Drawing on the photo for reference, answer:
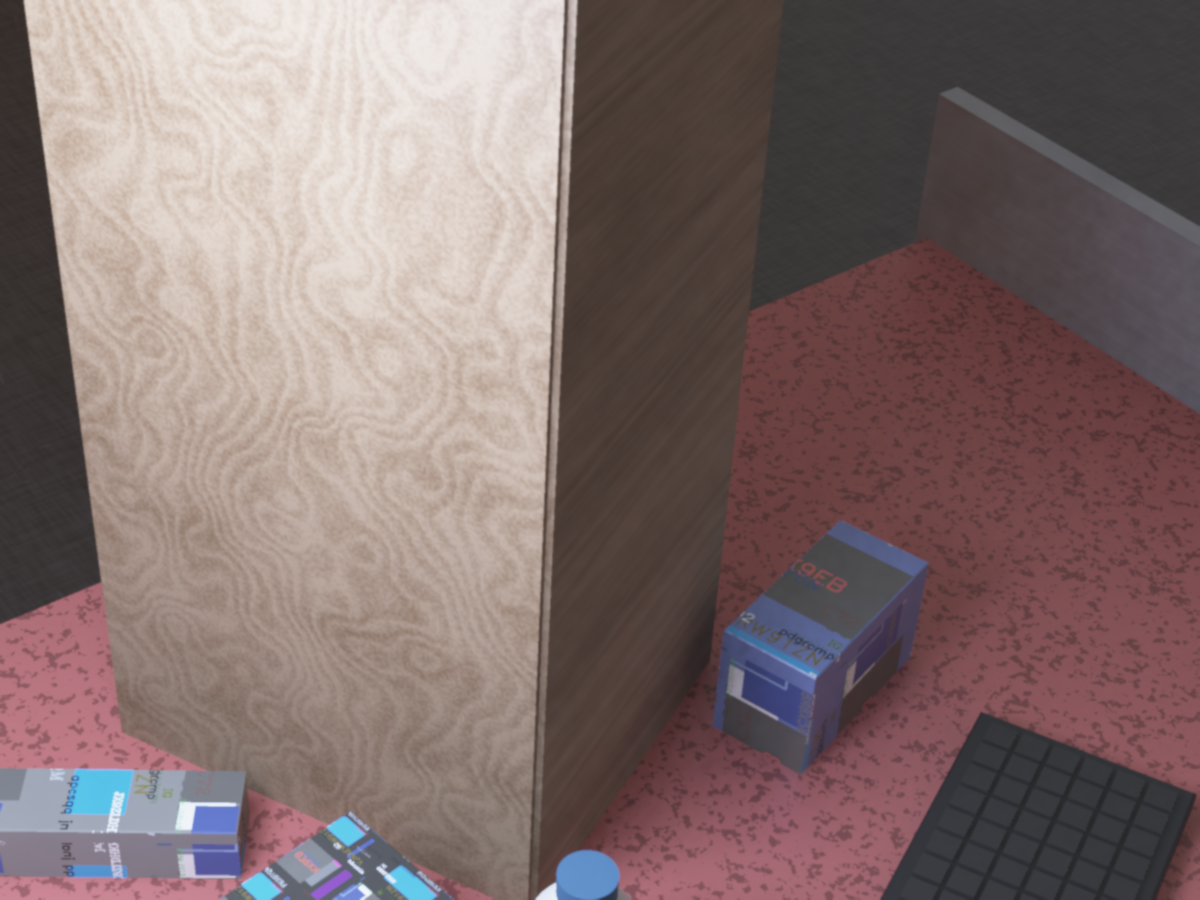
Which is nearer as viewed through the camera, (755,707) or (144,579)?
(144,579)

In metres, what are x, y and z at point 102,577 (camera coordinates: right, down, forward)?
(-0.269, 0.069, 1.136)

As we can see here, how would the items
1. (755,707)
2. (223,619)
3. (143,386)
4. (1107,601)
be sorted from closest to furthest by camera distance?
(143,386) → (223,619) → (755,707) → (1107,601)

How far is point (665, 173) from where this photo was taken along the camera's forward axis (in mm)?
940

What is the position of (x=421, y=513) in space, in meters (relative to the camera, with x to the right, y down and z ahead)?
(-0.084, 0.030, 0.988)

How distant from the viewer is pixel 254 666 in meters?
1.116

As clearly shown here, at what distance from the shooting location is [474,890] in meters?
1.133

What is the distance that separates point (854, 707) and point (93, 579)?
1191 millimetres

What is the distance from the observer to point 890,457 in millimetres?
1446

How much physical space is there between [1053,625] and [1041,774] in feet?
0.487

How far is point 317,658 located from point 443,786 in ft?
0.308

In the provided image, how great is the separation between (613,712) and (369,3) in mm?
447

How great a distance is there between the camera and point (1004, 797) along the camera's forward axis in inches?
46.50

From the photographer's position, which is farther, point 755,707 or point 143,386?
point 755,707

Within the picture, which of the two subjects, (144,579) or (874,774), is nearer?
(144,579)

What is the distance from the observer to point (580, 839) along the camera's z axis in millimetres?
1155

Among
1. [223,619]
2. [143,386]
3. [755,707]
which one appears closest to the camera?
[143,386]

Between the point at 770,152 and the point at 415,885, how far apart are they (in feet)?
6.795

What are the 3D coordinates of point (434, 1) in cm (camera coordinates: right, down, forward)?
(-6.5, -17.5, 82.1)

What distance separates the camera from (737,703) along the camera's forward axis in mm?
1213

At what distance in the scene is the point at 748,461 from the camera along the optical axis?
143.5cm

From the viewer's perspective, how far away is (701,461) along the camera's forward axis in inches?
44.51

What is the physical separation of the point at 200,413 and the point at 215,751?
0.242 m
